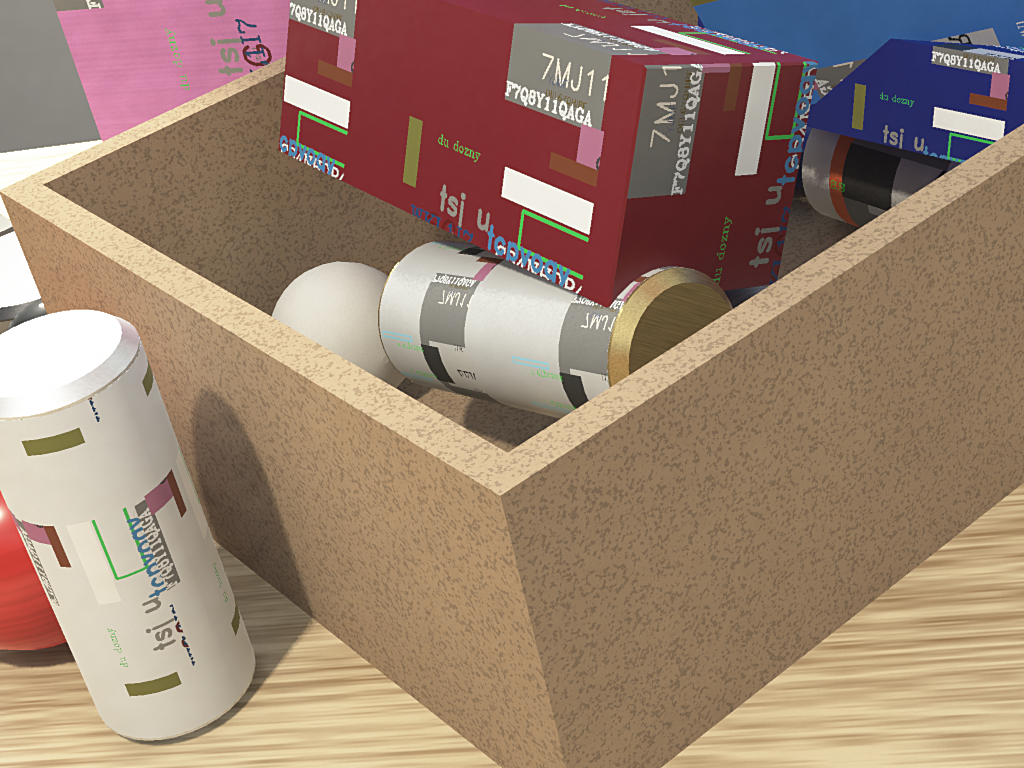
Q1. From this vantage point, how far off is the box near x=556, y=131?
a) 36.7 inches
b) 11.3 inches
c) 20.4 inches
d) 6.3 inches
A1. c

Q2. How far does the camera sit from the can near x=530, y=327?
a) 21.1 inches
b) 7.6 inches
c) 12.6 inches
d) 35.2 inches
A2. a

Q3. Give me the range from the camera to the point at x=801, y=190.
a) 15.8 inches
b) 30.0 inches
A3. b

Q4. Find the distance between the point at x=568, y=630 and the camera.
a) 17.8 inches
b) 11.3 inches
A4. a

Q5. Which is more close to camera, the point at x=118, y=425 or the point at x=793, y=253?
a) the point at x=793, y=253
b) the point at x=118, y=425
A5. b

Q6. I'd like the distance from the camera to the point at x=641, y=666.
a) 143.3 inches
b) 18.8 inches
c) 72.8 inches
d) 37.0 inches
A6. b

